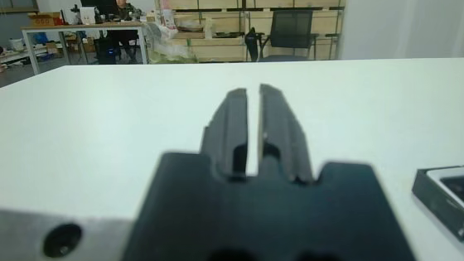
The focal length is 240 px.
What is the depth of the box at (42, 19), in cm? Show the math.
Physical size ≈ 29.9 cm
Edges: (30, 19), (60, 19)
Size in the image = 60 - 30 = 30 px
Depth = focal length * physical size / size in the image = 240 * 29.9 / 30 = 239.2 cm
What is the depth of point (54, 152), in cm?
26.9
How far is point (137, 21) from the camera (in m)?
2.644
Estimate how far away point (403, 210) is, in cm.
17.4
